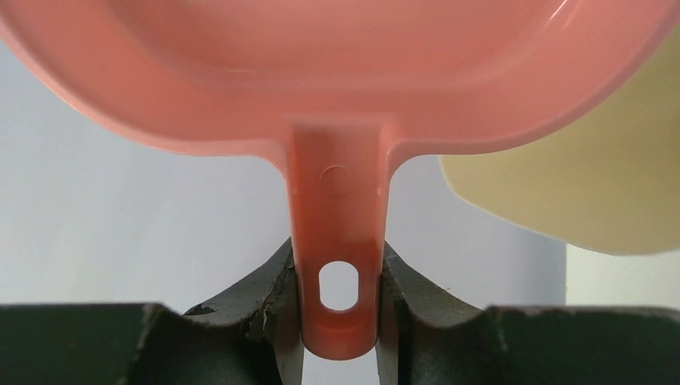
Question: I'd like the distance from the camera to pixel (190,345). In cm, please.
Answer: 3.7 cm

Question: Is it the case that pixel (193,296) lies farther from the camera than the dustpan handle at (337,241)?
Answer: yes

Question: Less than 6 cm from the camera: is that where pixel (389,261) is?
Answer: no

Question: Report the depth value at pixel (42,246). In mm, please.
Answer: 399 mm

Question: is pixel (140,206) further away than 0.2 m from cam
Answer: yes

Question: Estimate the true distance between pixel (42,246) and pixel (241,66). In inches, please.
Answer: 17.4 in

